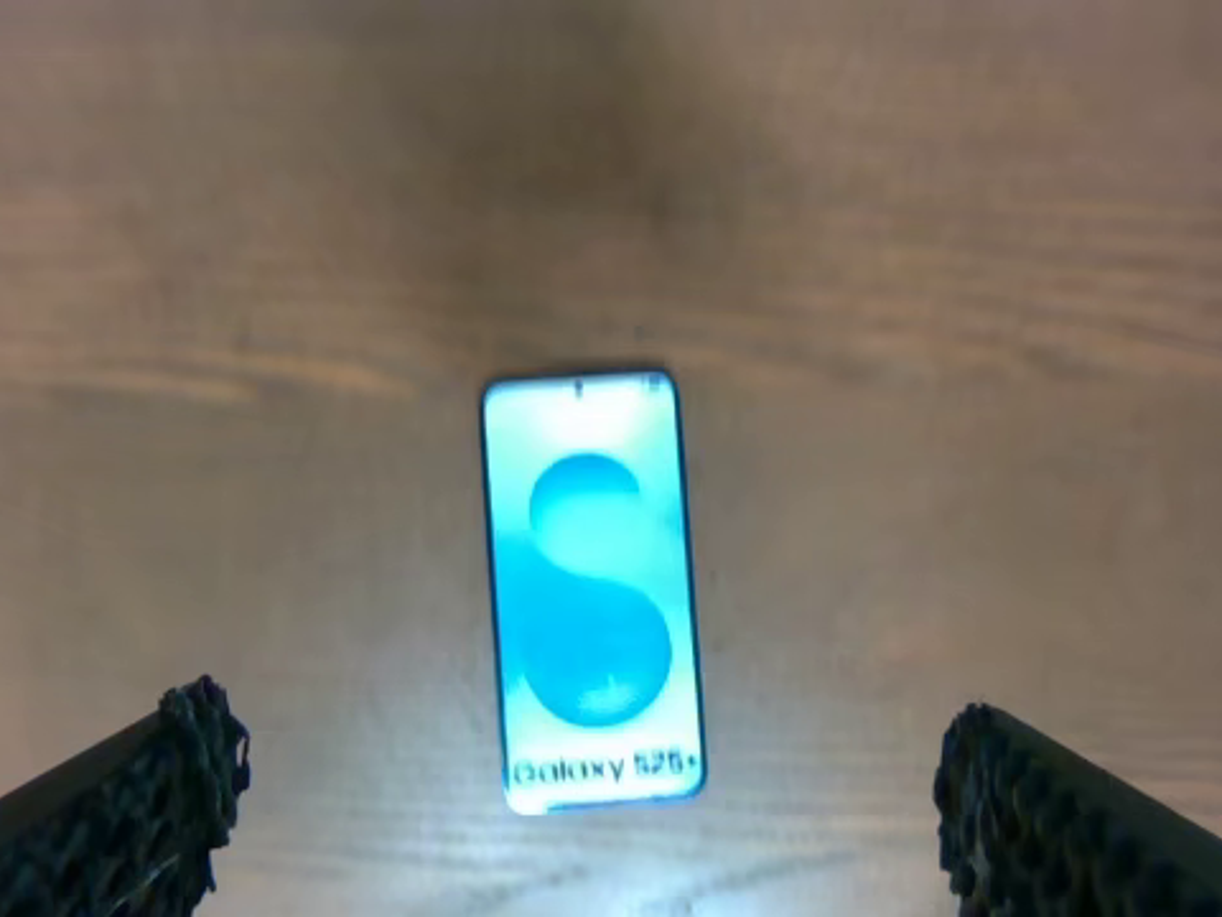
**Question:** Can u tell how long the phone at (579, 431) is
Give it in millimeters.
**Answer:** 159 millimeters

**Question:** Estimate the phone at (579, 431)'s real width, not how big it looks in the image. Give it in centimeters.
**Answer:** 7 centimeters

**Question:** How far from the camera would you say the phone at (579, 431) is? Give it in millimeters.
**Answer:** 311 millimeters

